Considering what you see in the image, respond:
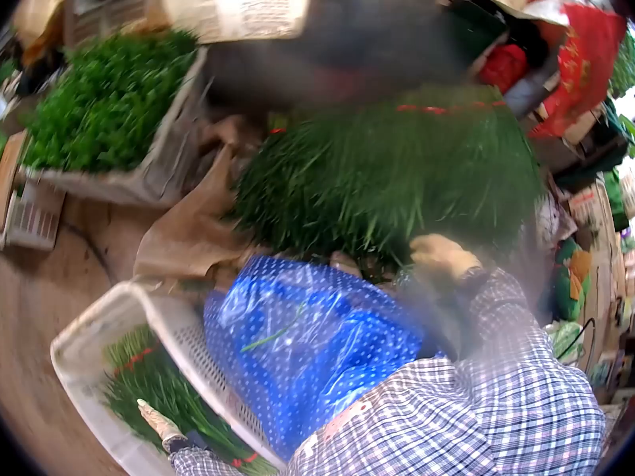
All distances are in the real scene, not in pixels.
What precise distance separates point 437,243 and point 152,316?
56.9 centimetres

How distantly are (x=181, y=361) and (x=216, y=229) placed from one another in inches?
16.82

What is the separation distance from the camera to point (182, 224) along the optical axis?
654mm

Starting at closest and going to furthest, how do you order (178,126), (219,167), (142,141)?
(142,141) < (178,126) < (219,167)

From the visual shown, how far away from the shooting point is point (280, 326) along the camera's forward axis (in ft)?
1.203

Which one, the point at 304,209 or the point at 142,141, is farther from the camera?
the point at 304,209

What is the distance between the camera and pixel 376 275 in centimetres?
79.4

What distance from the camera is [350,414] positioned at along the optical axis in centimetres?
21.2

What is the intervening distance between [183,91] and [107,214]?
1.922 ft

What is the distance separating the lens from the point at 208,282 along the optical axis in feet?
2.334

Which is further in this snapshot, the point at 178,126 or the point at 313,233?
the point at 313,233

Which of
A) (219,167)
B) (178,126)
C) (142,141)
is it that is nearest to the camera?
(142,141)

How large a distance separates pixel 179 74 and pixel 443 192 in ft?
2.413

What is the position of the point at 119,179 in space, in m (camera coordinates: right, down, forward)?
(-0.433, -0.120, 0.389)

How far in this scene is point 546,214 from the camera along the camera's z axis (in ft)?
3.298

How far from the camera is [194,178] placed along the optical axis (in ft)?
2.196

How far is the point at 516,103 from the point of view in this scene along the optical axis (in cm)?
49.6

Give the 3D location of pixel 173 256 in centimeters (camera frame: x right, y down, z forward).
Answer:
(-42.1, 6.0, 62.5)

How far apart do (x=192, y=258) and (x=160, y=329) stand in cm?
30.7

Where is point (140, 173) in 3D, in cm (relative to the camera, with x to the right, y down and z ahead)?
(-36.6, -12.6, 39.3)

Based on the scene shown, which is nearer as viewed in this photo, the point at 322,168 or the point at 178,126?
the point at 178,126

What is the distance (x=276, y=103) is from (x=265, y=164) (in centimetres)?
22.6

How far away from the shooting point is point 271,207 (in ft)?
2.289
